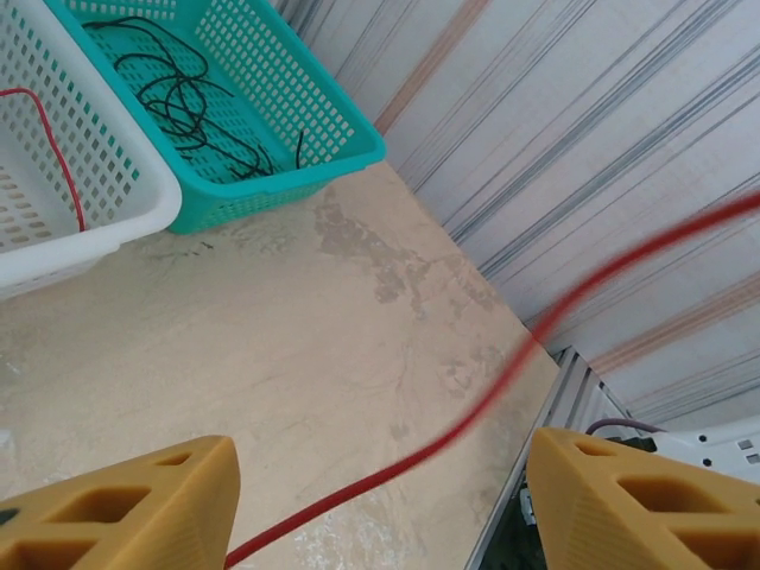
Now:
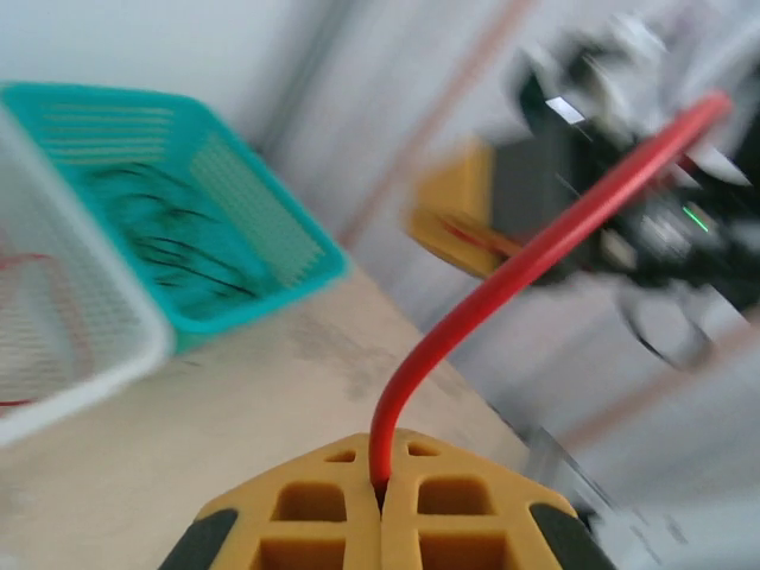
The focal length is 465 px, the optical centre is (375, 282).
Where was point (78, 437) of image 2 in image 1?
[77, 311]
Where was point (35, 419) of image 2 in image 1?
[16, 267]
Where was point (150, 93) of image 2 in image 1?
out of view
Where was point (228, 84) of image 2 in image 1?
out of view
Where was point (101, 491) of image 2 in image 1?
[105, 370]
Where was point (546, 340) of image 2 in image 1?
[591, 254]
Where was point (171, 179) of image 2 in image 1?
[180, 42]
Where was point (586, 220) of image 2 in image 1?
moved
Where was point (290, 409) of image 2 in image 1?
[314, 303]
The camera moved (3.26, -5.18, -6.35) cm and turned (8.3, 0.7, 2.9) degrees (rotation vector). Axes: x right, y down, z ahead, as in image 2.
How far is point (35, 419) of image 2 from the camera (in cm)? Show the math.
In image 1: (16, 267)
Lens distortion: small
With the camera's turn undone = (16, 267) rotated by (-8.3, -0.7, -2.9) degrees = (5, 353)
Parallax in y = 353 − 419 = -66 px
Pixels from centre = 353 − 282 = 71 px
Depth = (focal length × move down − pixels from centre × move ahead) ÷ parallax = (465 × (-5.18) − 71 × (-6.35)) ÷ (-66) = (-2408.7 − (-450.85)) ÷ (-66) = -1957.85 ÷ (-66) = 29.7 cm
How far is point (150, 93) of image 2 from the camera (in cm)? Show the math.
In image 1: out of view, so can't triangulate
Depth by eye ≈ 59.9 cm
